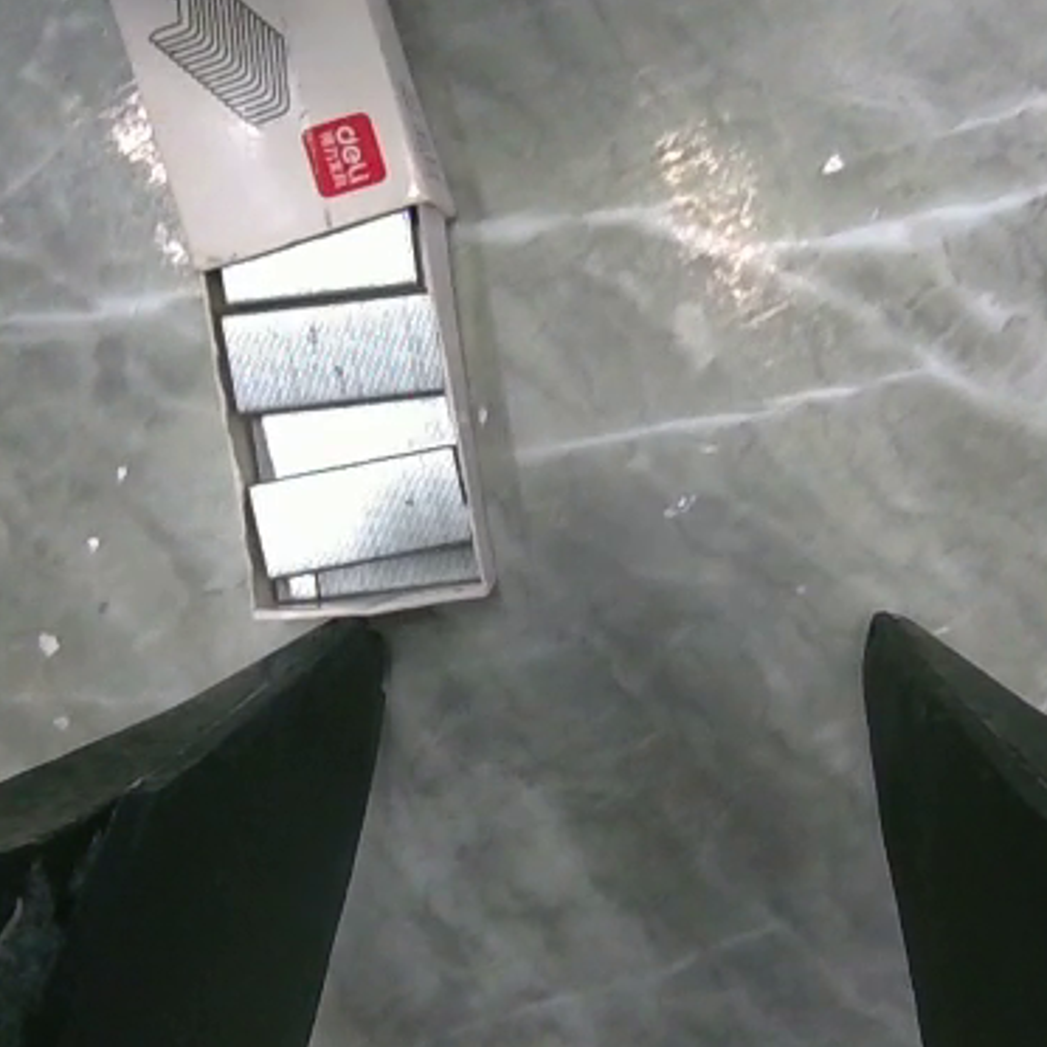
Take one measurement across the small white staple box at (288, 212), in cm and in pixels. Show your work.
Real span ≈ 3.2 cm
Opposite edges: (185, 238), (439, 176)
Span in pixels = √((439 − 185)² + (238 − 176)²) = 261 px
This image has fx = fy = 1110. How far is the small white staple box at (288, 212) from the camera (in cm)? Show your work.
Distance from the camera = focal length × real span / span in pixels = 1110 × 3.2 / 261 = 13.6 cm
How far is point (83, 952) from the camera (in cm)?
7.4
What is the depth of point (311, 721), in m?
0.12
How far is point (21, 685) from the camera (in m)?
0.15
